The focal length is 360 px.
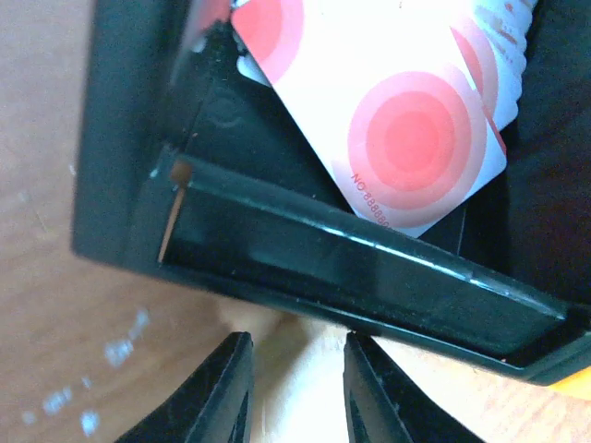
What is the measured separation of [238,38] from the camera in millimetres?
100

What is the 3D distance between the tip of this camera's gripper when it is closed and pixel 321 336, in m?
0.016

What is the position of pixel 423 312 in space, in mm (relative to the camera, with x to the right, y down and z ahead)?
(27, 18, 74)

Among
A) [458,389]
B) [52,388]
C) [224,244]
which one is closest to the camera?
[224,244]

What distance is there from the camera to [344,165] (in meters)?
0.104

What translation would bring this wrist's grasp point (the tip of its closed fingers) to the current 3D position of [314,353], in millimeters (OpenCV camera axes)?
(5, 4, 13)

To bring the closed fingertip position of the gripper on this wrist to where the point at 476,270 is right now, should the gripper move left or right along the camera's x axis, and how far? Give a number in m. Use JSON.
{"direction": "right", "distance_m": 0.034}

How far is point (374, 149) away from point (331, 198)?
0.78 inches

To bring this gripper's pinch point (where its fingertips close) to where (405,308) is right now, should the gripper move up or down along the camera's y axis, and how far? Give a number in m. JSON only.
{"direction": "up", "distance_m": 0.017}

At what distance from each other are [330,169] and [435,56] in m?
0.042

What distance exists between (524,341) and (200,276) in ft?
0.240

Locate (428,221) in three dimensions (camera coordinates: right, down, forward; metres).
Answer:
(0.042, 0.000, 0.110)

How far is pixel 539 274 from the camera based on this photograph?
95 mm

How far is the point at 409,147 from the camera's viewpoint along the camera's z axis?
0.103 meters

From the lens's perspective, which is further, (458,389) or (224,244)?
(458,389)

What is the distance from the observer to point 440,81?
0.325ft

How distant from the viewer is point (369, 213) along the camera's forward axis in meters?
0.108

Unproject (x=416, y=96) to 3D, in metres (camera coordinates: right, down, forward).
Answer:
(0.034, -0.035, 0.100)

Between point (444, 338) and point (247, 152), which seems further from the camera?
point (247, 152)

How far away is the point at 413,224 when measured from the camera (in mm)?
110

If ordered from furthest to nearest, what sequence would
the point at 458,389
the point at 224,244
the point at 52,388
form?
the point at 458,389 > the point at 52,388 > the point at 224,244

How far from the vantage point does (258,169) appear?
10.7cm

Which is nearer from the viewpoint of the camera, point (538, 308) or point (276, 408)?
point (538, 308)

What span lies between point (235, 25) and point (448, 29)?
0.057 metres

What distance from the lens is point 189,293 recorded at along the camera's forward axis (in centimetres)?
9.8

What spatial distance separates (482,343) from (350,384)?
3.2cm

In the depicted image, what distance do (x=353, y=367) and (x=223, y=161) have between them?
0.065m
